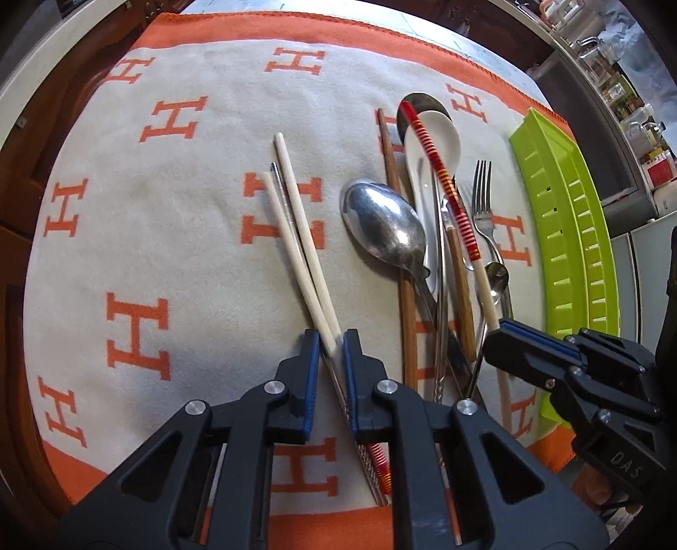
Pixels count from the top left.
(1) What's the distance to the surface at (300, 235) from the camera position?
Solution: 13.5 cm.
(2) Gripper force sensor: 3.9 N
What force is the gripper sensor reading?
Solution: The gripper force sensor reads 3.9 N.
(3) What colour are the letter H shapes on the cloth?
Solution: The letter H shapes are orange.
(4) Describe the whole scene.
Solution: A dark gripper reaches over a patterned cloth where chopsticks, spoons and a fork are lying. A slotted plastic tray sits at the right side of the cloth. Kitchen cabinets and cluttered items are visible around the edges.
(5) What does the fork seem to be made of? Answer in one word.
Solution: Metal
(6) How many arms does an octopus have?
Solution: Eight arms
